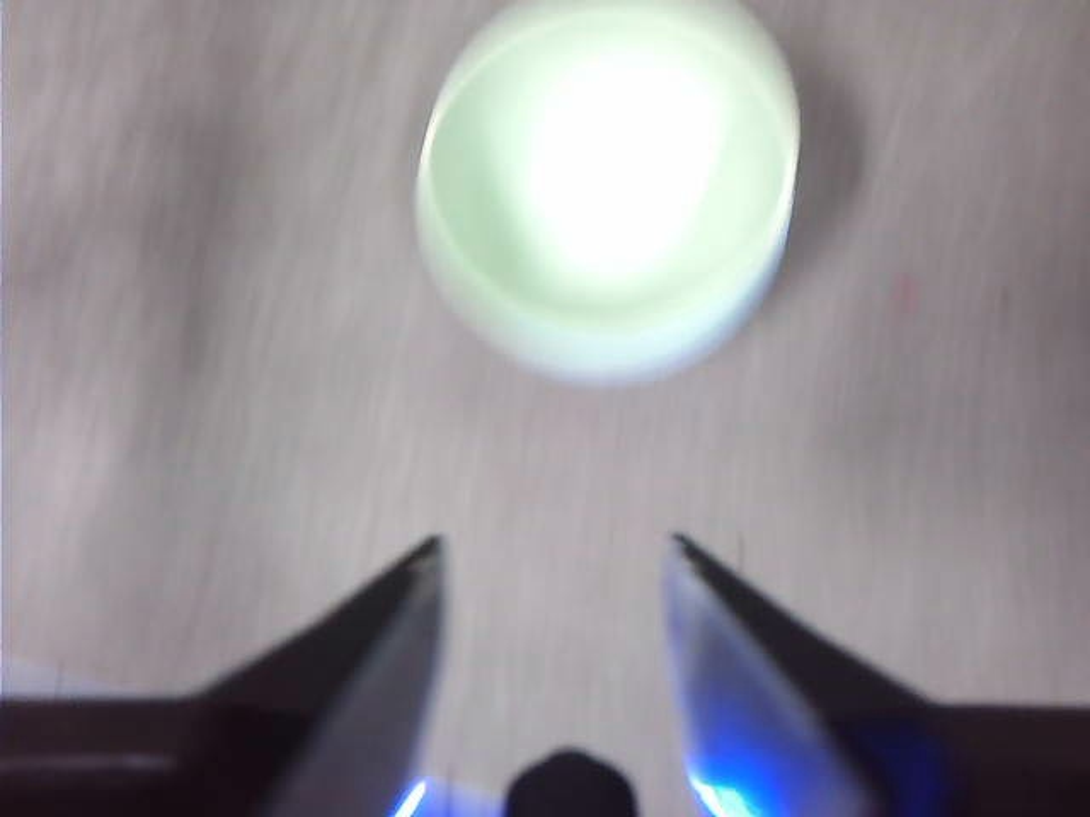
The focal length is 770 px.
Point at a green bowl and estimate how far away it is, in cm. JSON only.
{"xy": [607, 177], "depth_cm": 33.8}
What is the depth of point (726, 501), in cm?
32.7
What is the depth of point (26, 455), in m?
0.429
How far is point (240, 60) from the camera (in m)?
0.445
